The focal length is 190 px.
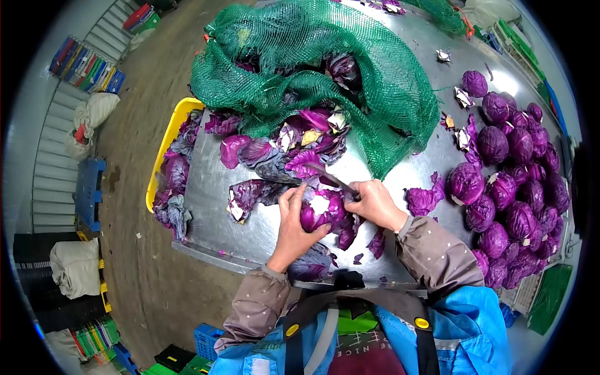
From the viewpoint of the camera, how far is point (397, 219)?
0.279 m

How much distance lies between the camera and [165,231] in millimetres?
1293

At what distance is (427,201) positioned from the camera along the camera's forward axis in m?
0.386

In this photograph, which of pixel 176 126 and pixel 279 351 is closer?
pixel 279 351

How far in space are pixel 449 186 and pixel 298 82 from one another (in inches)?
17.37

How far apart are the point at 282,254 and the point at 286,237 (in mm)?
31

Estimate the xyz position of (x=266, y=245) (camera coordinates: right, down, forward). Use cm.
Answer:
(-6.7, 13.0, 44.8)

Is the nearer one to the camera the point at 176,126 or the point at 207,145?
the point at 207,145

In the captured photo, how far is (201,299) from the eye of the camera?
1.279 metres

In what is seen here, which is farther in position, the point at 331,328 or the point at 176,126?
the point at 176,126

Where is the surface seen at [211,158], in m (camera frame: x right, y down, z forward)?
(-0.224, -0.091, 0.478)

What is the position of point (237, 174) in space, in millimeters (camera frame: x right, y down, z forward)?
(-143, -44, 465)

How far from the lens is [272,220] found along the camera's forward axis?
45.1 cm

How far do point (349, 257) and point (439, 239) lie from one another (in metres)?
0.231

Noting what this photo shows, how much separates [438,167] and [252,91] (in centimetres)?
49.1

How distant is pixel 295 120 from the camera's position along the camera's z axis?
42.0cm

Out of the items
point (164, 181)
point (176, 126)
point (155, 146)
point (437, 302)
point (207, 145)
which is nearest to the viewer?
point (437, 302)

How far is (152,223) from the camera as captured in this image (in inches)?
53.01

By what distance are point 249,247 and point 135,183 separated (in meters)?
1.736

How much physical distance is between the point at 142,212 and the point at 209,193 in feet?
4.961

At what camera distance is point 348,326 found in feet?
0.660

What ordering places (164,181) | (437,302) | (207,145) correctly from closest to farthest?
(437,302) → (207,145) → (164,181)

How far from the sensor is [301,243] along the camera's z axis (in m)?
0.328
